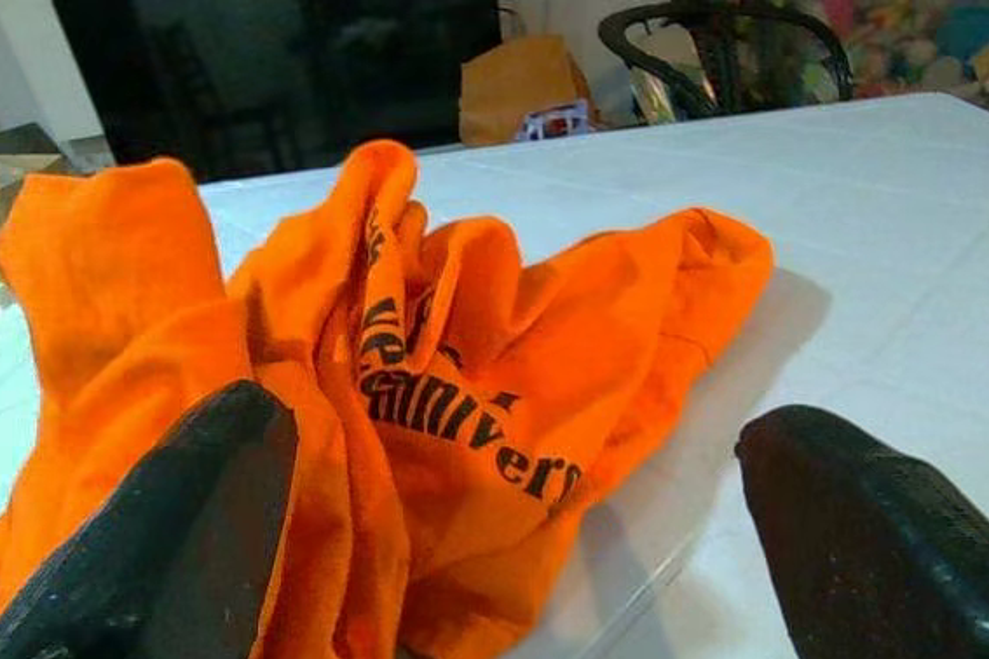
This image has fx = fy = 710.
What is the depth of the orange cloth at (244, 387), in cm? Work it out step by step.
Real size: about 16.4 cm
Edge pixels: (6, 225), (546, 593)
Size in pixels = sqrt((546 - 6)^2 + (593 - 225)^2) = 653 px
Depth = focal length * real size / size in pixels = 710 * 16.4 / 653 = 17.8 cm
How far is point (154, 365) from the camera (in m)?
0.14
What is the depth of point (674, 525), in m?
0.23
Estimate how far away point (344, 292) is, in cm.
20.0
